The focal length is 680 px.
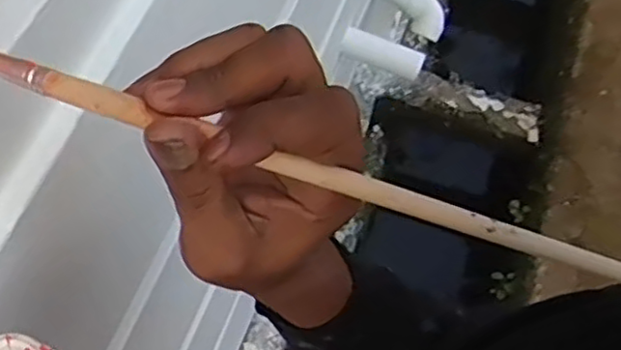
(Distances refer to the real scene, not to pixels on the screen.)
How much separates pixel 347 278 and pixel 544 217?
1.352 metres

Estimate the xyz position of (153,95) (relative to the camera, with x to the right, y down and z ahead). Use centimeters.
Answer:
(-5.7, -2.9, 24.0)

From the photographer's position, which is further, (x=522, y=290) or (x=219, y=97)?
(x=522, y=290)

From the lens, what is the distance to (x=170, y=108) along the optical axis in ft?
0.789

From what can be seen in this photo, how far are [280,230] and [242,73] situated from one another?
67mm

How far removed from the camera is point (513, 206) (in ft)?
5.673

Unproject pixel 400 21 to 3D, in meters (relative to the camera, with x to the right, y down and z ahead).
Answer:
(0.241, -0.425, 1.939)

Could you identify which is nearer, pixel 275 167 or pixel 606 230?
pixel 275 167

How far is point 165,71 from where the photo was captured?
25.4 cm

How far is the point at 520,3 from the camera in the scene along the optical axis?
2718 millimetres

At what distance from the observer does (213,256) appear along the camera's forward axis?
263 millimetres

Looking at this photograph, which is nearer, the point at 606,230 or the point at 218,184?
the point at 218,184

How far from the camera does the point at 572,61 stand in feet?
6.020

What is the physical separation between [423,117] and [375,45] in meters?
0.560

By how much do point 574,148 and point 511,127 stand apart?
19.0 centimetres

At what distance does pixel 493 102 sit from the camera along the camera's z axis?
1.852m

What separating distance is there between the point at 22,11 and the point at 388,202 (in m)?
0.190

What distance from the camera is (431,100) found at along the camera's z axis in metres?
1.884

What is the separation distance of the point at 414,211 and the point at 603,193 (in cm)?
155.1

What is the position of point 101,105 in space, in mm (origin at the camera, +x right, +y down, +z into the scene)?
(-77, -26, 244)

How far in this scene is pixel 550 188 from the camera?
166.4 centimetres
